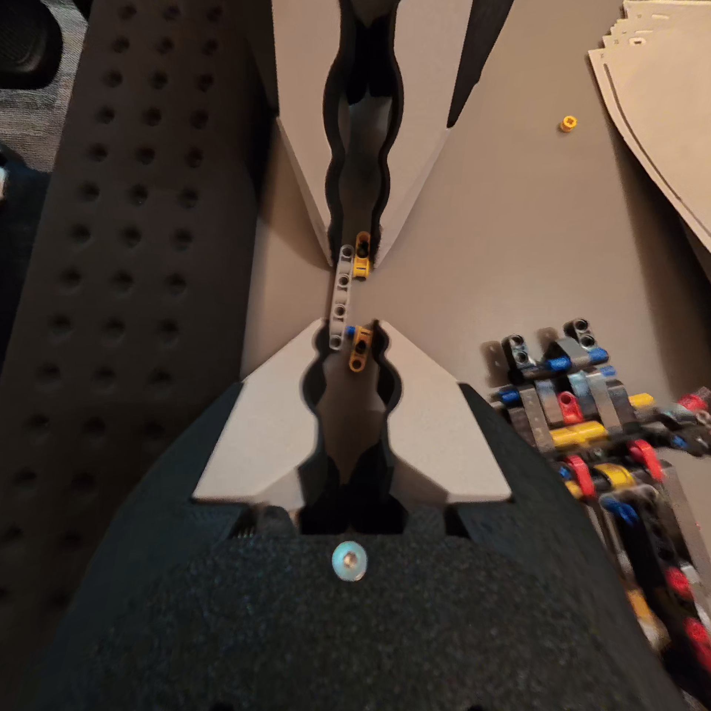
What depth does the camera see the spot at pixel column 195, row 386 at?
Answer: 129 millimeters
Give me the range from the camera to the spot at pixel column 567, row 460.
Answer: 125 millimeters
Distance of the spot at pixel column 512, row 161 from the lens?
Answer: 173 millimeters
